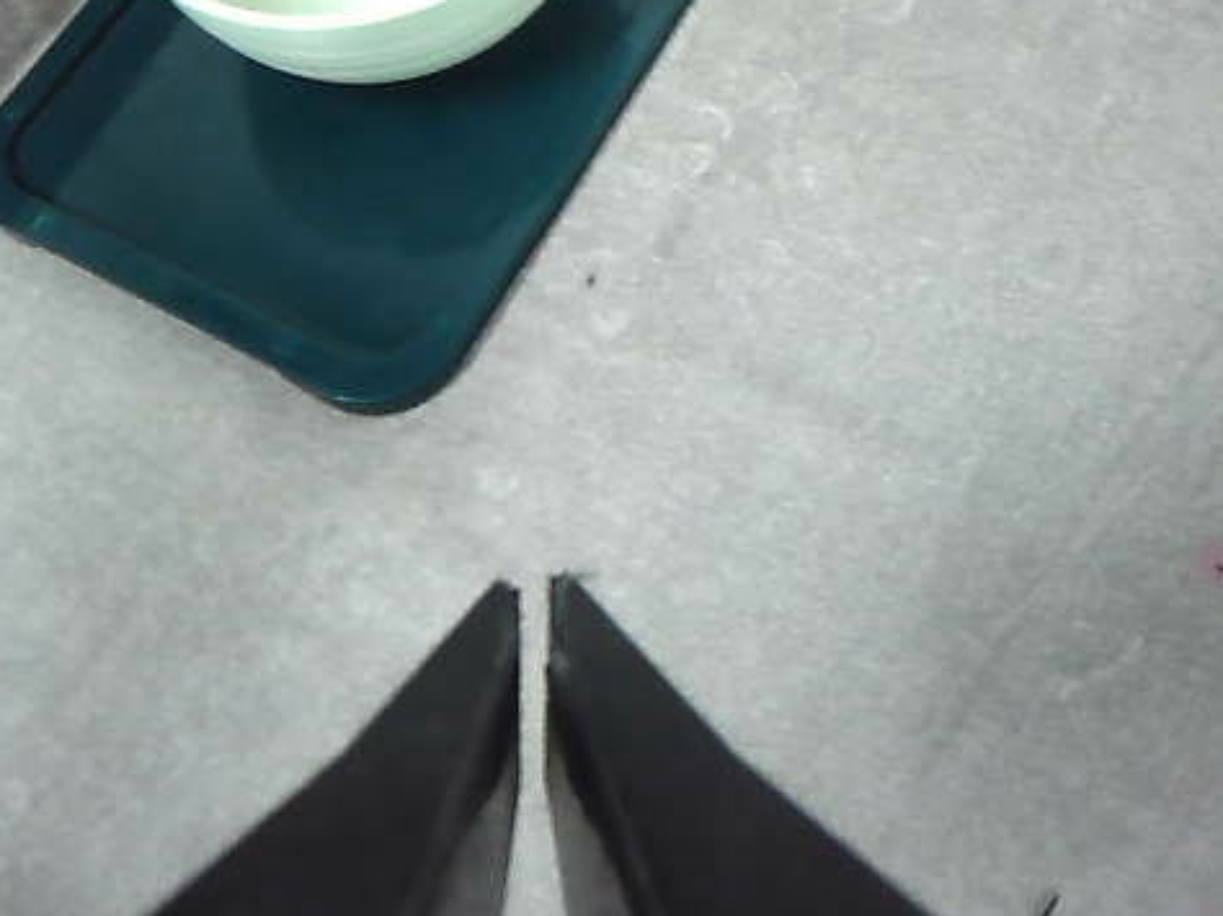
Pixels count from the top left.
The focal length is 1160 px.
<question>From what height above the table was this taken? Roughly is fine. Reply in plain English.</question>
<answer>The lens's height over the table is 27 centimeters.</answer>
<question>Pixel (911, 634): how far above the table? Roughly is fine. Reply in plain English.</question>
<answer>Relative to the table, the height of pixel (911, 634) is 0 centimeters.</answer>
